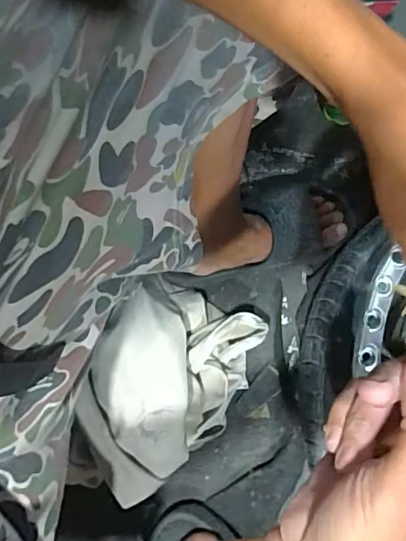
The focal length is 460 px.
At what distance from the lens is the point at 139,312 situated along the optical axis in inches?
23.93

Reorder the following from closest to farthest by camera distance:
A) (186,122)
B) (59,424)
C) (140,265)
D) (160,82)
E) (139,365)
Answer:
(160,82) → (186,122) → (140,265) → (59,424) → (139,365)

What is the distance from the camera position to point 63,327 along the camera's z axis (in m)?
0.353

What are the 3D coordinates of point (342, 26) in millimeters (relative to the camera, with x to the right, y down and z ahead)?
(56, -98, 161)

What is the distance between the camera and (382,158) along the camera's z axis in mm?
176

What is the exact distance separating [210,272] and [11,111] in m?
0.410

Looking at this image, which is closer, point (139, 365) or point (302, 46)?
point (302, 46)

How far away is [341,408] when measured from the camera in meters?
0.271

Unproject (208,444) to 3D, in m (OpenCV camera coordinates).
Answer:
(0.016, 0.215, 0.700)

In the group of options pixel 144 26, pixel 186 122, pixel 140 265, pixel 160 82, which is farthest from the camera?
pixel 140 265

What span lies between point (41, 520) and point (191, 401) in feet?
0.750

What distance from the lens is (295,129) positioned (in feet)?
2.205

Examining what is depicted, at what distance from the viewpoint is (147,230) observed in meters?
0.352

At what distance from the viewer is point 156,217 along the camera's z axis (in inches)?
13.87

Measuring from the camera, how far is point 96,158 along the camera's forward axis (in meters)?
0.268

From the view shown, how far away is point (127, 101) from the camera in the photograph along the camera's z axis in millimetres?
258

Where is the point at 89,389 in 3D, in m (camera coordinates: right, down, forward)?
(-0.121, 0.120, 0.600)

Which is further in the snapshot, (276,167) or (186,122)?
(276,167)

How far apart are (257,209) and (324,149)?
0.529 feet

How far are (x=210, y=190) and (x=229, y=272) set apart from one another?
0.780 ft

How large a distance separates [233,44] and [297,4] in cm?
12.5

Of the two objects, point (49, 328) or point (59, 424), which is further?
point (59, 424)

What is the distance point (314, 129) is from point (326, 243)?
0.592 feet
